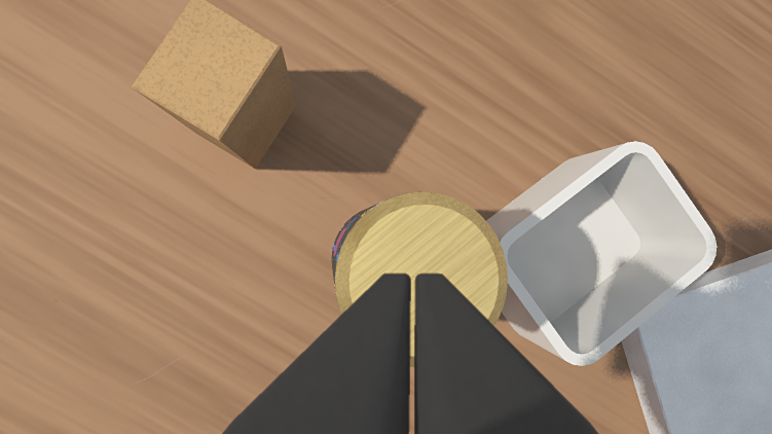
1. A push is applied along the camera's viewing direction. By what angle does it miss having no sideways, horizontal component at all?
~5°
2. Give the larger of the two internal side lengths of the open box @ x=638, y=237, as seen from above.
~3 inches
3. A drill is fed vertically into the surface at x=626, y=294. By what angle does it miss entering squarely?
~90°
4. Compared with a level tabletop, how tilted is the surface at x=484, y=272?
~0°
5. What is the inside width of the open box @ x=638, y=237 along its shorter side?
~2 inches
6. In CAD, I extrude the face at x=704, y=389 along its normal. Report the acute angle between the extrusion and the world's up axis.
~0°
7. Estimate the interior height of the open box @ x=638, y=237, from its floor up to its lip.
~2 inches
